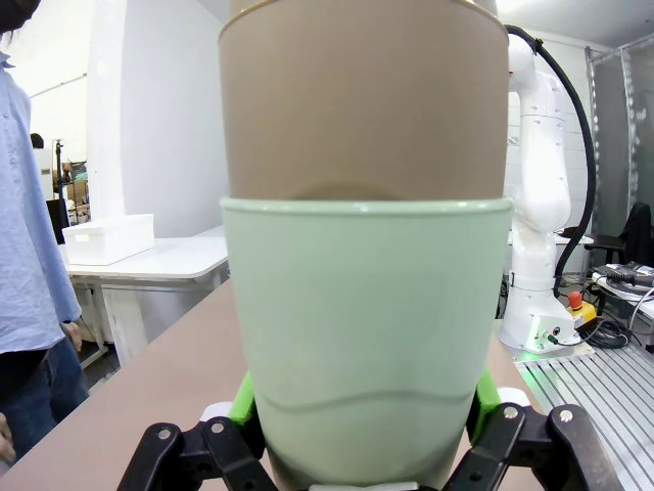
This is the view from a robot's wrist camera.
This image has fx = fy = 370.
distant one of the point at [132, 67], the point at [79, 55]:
the point at [79, 55]
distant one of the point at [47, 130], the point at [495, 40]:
the point at [47, 130]
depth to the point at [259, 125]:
7.6 cm
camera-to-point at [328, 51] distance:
6.5 cm
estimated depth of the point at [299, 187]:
7.5 cm
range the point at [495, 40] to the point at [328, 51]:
4.2 cm
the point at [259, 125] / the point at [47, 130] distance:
390.8 cm
